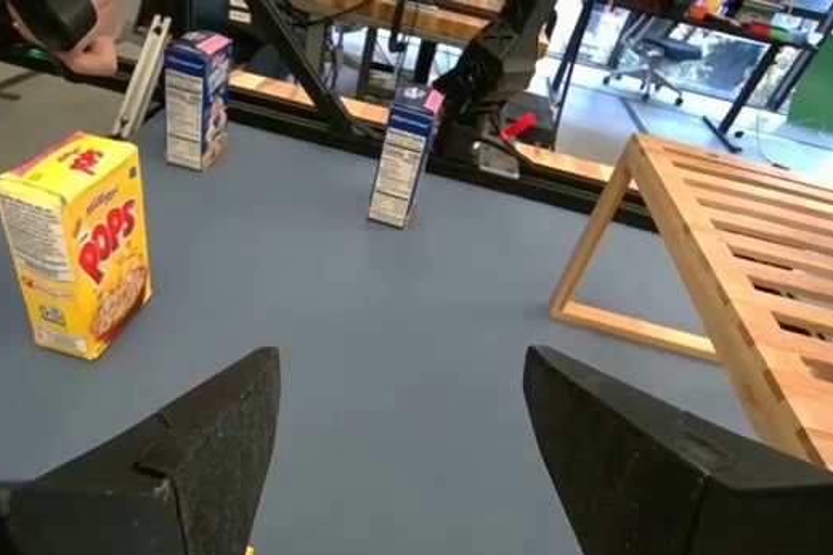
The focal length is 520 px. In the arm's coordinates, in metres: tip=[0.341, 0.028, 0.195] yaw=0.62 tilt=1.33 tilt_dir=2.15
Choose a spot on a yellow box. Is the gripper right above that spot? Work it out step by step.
Yellow box: pixel (71, 199)
Spot straight below the gripper: below the picture
Error right in the picture: about -0.150 m
Error up in the picture: about 0.160 m
Picture right, in the arm's axes = (cos(yaw), sin(yaw)) = (cos(0.62), sin(0.62)) = (0.814, 0.581)
Picture up, in the arm's axes = (-sin(yaw), cos(yaw)) = (-0.581, 0.814)
Move = error right * picture right + error up * picture up = -0.150 * (0.814, 0.581) + 0.160 * (-0.581, 0.814) = (-0.215, 0.043) m
Target = tip + move = (0.341, 0.028) + (-0.215, 0.043) = (0.126, 0.071) m
Length of the move = sqrt((-0.215)^2 + 0.043^2) = 0.219 m
Lined up (within 0.02 m)? 0.219 >= 0.02, so no
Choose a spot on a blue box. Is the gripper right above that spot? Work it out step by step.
Blue box: pixel (196, 64)
Spot straight below the gripper: below the picture
Error right in the picture: about -0.155 m
Error up in the picture: about 0.416 m
Picture right, in the arm's axes = (cos(yaw), sin(yaw)) = (cos(0.62), sin(0.62)) = (0.814, 0.581)
Picture up, in the arm's axes = (-sin(yaw), cos(yaw)) = (-0.581, 0.814)
Move = error right * picture right + error up * picture up = -0.155 * (0.814, 0.581) + 0.416 * (-0.581, 0.814) = (-0.368, 0.249) m
Target = tip + move = (0.341, 0.028) + (-0.368, 0.249) = (-0.027, 0.277) m
Length of the move = sqrt((-0.368)^2 + 0.249^2) = 0.444 m
Lined up (within 0.02 m)? 0.444 >= 0.02, so no
